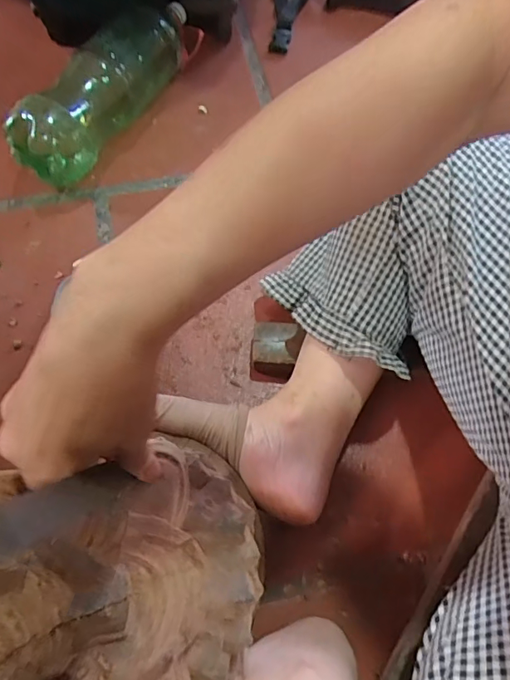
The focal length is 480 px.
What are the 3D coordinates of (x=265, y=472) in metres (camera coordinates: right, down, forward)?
(0.009, 0.121, 0.440)

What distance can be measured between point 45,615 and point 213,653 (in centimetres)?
12.8

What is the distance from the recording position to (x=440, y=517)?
0.491 m

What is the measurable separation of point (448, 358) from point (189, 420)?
0.243 meters

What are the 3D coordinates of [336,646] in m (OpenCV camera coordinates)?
(0.067, 0.250, 0.396)

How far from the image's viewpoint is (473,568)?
1.143 feet

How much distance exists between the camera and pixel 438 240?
1.410 ft

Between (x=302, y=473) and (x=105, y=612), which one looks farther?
(x=302, y=473)

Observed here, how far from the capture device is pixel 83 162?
604 mm

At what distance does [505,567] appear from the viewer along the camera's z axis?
321 mm

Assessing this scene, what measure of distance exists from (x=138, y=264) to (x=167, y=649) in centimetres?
24.7

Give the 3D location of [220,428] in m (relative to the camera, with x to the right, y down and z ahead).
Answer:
(-0.033, 0.084, 0.458)

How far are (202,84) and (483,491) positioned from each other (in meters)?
0.621

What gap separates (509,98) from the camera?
0.206 metres

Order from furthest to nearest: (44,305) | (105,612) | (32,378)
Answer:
(44,305)
(105,612)
(32,378)

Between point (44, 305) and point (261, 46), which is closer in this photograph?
point (44, 305)

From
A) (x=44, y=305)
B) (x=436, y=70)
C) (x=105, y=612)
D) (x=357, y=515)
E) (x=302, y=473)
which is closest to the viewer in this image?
(x=436, y=70)

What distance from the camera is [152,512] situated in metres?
0.317

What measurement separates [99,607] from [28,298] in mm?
395

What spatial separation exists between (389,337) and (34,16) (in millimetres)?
671

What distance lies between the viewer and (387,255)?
46.5 centimetres

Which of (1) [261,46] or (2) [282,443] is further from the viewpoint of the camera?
(1) [261,46]

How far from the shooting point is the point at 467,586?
13.14 inches
